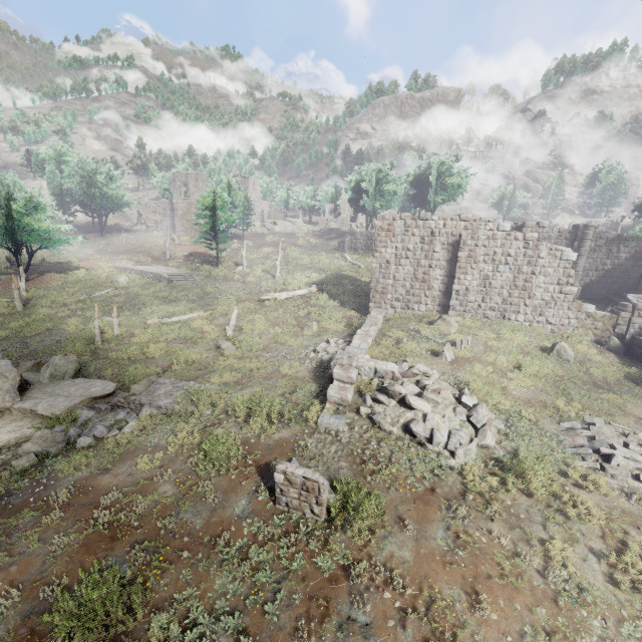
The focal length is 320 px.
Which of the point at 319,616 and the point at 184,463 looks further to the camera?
the point at 184,463

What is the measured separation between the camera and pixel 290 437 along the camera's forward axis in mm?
10203

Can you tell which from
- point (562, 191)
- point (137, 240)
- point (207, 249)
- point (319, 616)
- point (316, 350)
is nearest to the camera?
point (319, 616)

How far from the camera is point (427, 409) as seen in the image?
1064 centimetres

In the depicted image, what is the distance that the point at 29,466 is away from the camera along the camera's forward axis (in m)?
9.59

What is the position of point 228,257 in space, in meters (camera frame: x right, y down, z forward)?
(-12.74, -8.74, 44.06)

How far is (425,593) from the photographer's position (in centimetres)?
666

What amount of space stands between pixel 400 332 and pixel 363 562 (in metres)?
11.9

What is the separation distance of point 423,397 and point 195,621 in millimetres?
8249

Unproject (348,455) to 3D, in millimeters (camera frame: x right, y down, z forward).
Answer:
(821, 4016, 9555)

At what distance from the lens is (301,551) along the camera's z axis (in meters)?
7.30

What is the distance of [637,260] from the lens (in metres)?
24.5

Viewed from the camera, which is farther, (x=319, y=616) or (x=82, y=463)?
(x=82, y=463)

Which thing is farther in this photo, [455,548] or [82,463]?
[82,463]

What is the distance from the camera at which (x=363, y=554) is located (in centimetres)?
728

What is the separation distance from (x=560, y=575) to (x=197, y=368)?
1496 cm

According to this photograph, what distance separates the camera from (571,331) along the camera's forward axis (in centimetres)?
1869

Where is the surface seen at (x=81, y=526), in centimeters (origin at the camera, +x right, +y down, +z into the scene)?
(-550, 472, 738)

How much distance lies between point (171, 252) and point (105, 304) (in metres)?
23.9

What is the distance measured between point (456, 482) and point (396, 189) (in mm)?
43756

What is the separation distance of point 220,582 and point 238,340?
13.3 metres

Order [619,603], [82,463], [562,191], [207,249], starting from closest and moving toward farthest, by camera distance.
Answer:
1. [619,603]
2. [82,463]
3. [207,249]
4. [562,191]

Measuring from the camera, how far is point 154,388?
1332 centimetres
